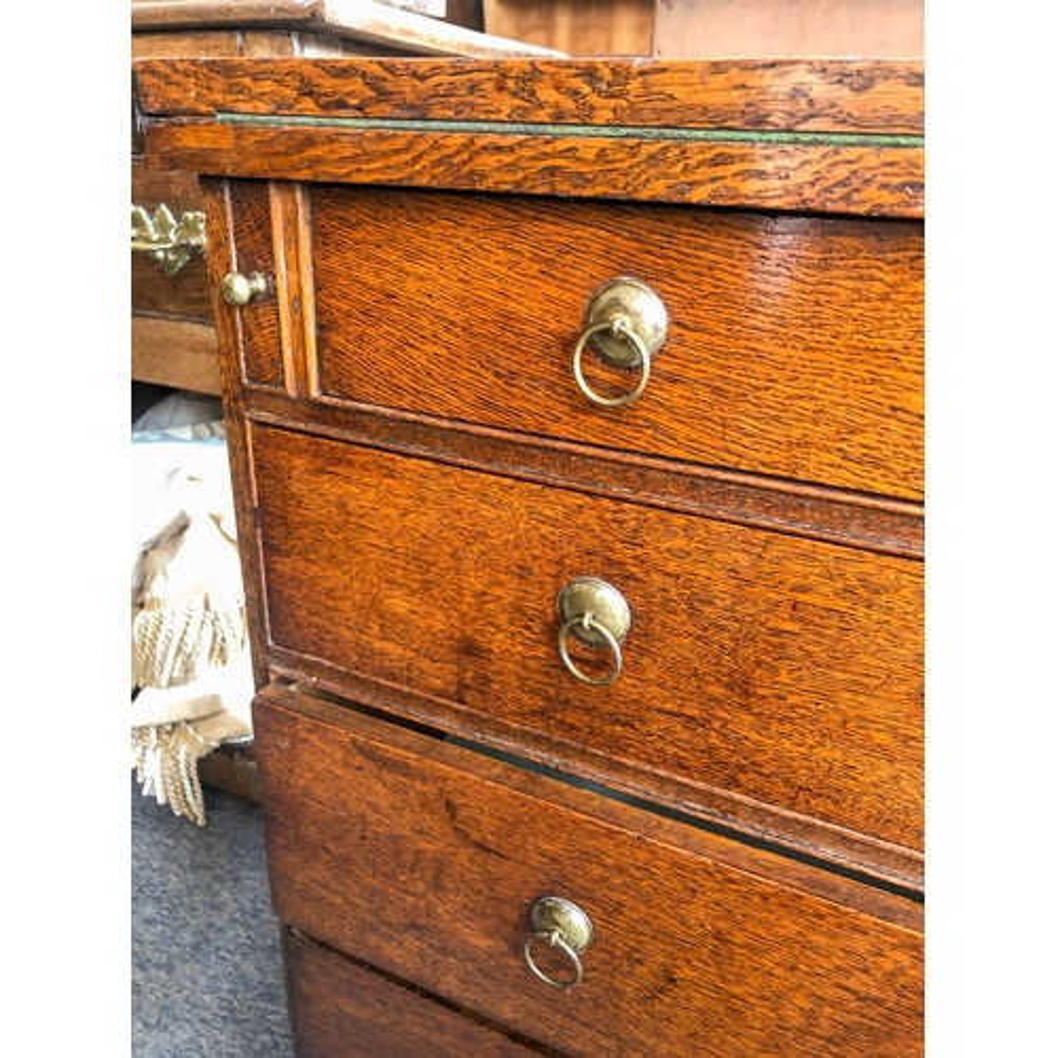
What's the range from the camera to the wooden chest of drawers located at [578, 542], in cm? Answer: approx. 80.2 cm
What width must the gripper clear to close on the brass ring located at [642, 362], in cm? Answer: approx. 3.7 cm
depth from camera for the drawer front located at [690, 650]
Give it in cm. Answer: approx. 78.5 cm
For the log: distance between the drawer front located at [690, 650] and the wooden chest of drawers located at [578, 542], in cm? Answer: approx. 8.6 cm
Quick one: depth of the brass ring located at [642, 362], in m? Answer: approx. 0.720 m
